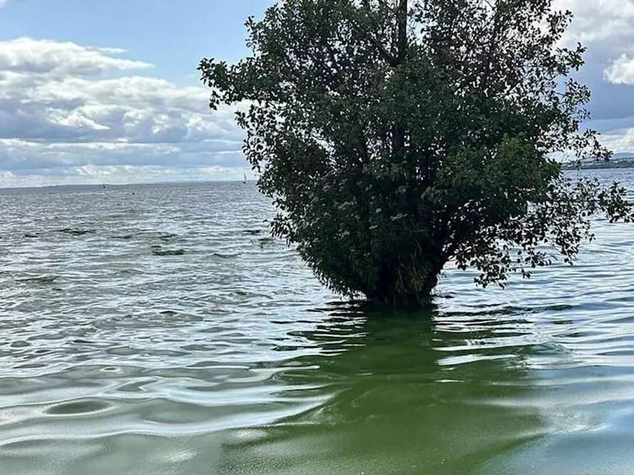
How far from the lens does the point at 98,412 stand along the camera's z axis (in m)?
9.36

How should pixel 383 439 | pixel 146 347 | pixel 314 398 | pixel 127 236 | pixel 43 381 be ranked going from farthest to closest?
pixel 127 236, pixel 146 347, pixel 43 381, pixel 314 398, pixel 383 439

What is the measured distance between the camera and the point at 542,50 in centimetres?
1570

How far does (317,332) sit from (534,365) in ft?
16.1

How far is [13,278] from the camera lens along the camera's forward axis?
26105 millimetres

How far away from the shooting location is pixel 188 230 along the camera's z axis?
1870 inches

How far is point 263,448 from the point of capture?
756 cm

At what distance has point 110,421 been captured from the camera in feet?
29.1

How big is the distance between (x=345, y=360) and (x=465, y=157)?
428 centimetres

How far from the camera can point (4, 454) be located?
25.4 feet

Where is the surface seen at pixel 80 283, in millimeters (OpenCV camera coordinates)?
(-7500, 1447, 24175)

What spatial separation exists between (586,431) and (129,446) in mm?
4624

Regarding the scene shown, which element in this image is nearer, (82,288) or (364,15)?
(364,15)

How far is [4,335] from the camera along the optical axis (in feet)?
51.6

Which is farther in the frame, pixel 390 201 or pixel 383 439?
pixel 390 201

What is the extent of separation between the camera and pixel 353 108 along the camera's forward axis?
14.5m

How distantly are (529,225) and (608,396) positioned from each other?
709 centimetres

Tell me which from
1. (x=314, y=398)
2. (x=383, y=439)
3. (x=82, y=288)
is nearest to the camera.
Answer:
(x=383, y=439)

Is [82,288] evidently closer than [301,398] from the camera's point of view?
No

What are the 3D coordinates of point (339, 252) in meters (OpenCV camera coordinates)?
(0.48, 0.31, 15.62)

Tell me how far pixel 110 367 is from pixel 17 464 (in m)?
4.89

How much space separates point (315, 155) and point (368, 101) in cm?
159

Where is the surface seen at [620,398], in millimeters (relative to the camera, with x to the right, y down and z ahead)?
(3569, 1890, 8798)
